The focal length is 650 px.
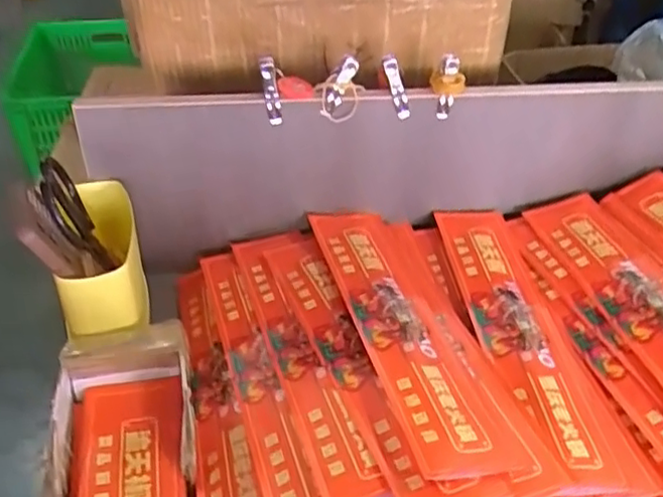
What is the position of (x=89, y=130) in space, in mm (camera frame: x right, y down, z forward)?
(-246, -120, 662)

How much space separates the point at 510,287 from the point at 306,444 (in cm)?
25.8

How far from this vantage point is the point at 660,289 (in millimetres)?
572

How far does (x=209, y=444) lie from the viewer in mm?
509

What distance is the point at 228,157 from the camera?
67.1 cm

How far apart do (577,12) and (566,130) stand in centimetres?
161.5

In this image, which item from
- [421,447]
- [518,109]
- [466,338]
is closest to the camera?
[421,447]

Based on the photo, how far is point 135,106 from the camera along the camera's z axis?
628 mm

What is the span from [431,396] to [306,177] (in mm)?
298

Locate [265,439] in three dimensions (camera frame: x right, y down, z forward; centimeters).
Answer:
(-4.9, 14.2, 48.6)

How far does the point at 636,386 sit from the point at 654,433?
0.04 metres

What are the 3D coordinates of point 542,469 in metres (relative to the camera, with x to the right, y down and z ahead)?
(0.141, 0.148, 0.438)

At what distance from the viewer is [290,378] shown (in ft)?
1.71

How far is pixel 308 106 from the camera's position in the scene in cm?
62.7

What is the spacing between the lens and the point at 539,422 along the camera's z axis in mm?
484

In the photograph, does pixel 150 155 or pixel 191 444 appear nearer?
pixel 191 444

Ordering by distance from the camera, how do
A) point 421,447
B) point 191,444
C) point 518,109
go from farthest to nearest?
1. point 518,109
2. point 191,444
3. point 421,447

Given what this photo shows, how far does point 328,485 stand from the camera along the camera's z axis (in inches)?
17.25

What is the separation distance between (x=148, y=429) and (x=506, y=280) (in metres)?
0.35

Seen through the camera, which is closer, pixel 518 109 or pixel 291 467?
pixel 291 467

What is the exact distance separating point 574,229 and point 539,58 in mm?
424

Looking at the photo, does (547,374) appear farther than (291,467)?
Yes

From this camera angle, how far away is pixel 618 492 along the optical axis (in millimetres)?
445
